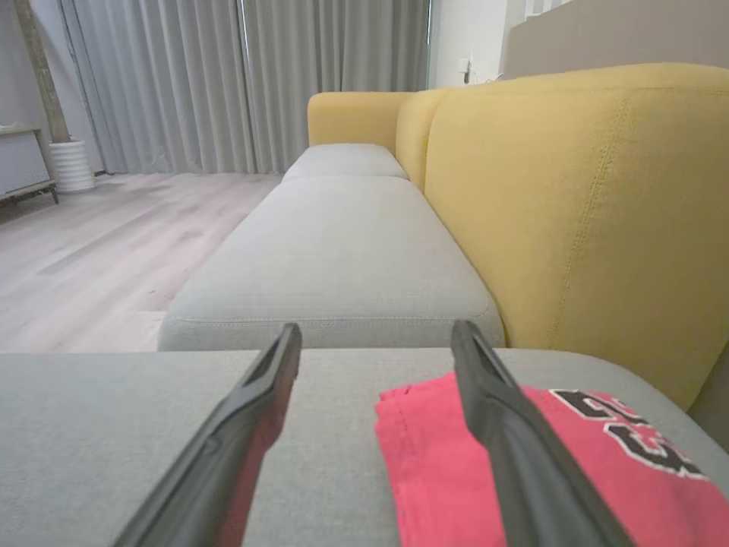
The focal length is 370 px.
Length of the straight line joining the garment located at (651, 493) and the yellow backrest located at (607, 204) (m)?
The distance is about 0.352 m.
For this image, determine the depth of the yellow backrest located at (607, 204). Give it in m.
0.442 m.
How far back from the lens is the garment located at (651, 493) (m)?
I'd say 0.186 m.
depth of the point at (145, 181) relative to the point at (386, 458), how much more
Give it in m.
Estimated 3.039 m.
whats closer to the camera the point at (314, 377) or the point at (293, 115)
Closer: the point at (314, 377)
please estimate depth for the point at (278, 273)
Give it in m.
Close to 0.640 m.
